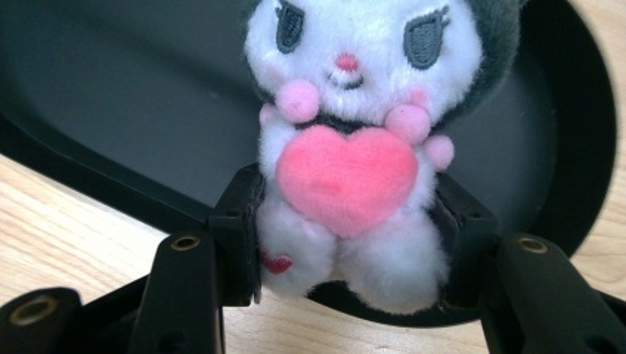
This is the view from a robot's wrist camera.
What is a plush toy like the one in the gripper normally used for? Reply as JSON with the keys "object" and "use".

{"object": "plush toy", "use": "playing, cuddling or decoration"}

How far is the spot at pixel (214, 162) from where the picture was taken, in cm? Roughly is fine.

About 15 cm

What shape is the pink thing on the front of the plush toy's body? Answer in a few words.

A heart shape.

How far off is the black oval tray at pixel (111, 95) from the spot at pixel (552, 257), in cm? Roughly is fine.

About 18 cm

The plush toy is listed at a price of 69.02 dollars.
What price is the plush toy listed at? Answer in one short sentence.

The plush toy is listed at 69.02 dollars.

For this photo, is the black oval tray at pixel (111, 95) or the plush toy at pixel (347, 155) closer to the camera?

The plush toy

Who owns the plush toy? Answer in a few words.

Can't tell from the photo.

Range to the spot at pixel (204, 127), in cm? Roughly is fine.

About 15 cm

